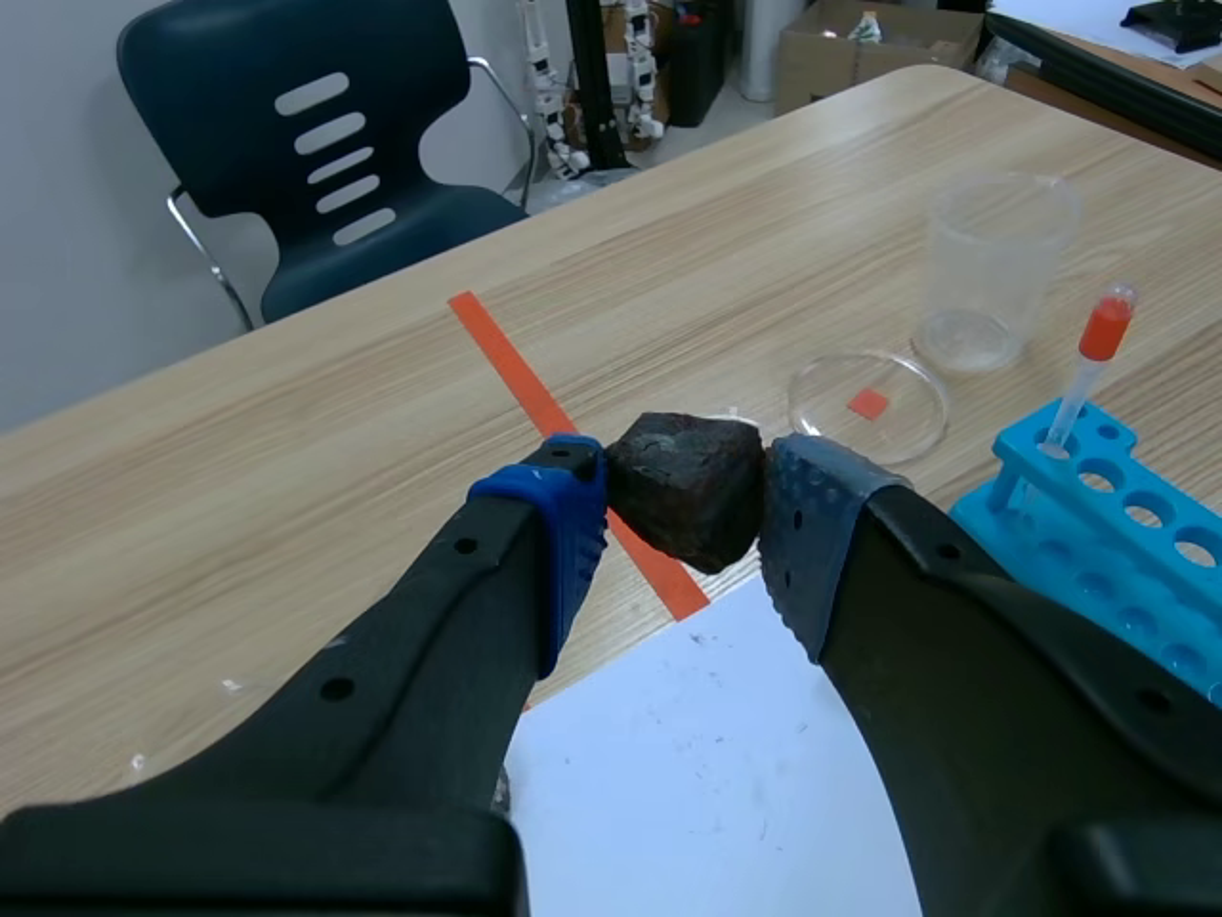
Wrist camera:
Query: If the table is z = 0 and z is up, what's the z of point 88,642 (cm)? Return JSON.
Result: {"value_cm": 0.0}
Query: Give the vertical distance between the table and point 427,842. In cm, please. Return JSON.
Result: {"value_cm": 28.0}
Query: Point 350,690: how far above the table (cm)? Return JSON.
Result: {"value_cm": 26.2}
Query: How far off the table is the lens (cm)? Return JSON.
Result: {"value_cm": 33.3}
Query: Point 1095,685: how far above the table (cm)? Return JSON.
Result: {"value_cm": 25.9}
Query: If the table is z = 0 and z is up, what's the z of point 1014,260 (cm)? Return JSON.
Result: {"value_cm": 8.5}
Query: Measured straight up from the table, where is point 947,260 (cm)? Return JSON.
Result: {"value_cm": 7.7}
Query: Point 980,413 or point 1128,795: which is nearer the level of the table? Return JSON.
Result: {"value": "point 980,413"}
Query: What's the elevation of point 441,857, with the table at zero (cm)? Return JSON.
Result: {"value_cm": 28.0}
